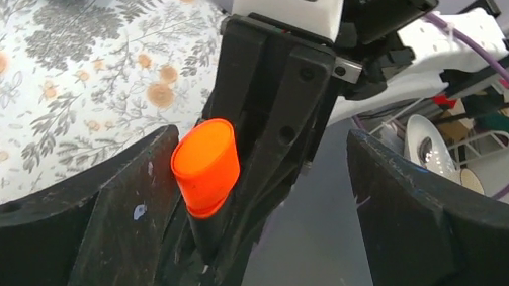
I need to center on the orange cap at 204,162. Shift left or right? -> left
